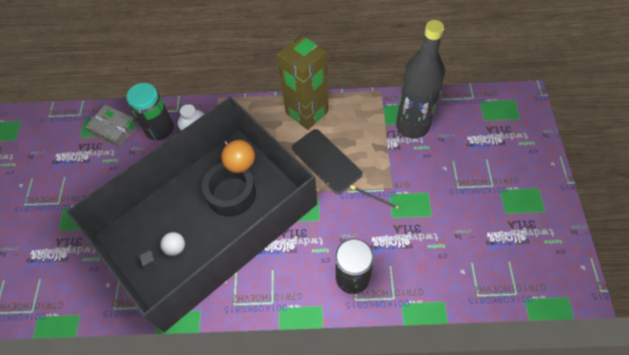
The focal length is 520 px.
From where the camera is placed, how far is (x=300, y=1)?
240.8cm

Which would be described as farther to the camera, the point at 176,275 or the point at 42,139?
the point at 42,139

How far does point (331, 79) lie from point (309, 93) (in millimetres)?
1147

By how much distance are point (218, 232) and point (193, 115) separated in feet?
0.796

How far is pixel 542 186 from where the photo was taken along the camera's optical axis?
1.076 metres

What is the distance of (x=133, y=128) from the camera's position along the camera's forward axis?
1176 millimetres

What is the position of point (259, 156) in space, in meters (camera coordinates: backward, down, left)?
(-1.131, -0.046, 0.121)

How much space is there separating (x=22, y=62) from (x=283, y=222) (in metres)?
1.873

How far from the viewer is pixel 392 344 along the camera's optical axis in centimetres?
38.2

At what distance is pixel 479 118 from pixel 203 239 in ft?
2.153

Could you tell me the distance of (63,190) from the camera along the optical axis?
1.115 meters

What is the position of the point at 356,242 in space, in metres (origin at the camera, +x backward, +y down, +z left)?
(-0.903, 0.113, -0.073)

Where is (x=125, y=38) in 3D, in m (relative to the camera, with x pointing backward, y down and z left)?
(-2.336, -0.626, 0.852)

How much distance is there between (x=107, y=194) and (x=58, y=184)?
0.202m

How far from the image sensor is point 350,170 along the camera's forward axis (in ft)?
3.608

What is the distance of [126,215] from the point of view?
1075 mm

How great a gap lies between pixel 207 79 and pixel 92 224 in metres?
1.284

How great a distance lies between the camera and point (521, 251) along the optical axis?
1.011 metres

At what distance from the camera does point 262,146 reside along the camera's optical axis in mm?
1101
